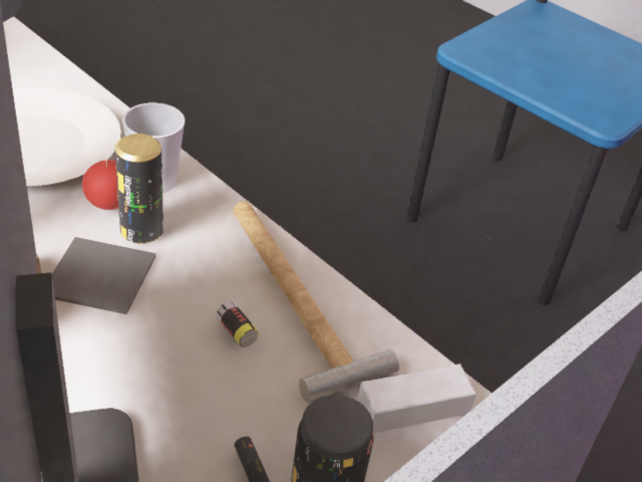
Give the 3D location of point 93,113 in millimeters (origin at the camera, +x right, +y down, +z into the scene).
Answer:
(-322, -180, 1306)

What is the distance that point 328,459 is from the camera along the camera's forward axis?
80.9cm

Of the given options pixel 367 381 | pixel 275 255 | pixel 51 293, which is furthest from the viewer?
pixel 275 255

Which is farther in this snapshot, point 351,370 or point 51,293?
point 351,370

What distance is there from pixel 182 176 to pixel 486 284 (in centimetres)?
100.5

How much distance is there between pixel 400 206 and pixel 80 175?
3.815 ft

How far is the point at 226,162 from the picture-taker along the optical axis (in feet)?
7.55

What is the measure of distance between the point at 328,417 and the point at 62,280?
0.41 metres

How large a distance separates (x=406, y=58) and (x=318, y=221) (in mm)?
845

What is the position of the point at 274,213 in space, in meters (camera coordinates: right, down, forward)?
(-0.111, -0.065, 2.170)

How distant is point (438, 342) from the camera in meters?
1.91

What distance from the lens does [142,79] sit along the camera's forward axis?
100.16 inches

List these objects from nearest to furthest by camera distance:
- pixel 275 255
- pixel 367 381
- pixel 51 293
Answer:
pixel 51 293 → pixel 367 381 → pixel 275 255

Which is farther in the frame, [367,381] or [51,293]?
[367,381]

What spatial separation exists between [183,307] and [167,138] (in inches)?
8.79

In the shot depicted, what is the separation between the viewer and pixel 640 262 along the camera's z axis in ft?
7.11

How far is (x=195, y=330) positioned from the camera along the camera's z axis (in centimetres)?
103.6

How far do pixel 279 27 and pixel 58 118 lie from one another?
163.2 centimetres

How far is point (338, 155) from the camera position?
7.780ft

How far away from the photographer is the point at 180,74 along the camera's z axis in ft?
8.47

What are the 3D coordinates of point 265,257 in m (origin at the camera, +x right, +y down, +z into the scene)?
(-0.068, 0.020, 1.112)

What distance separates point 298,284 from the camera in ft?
3.52
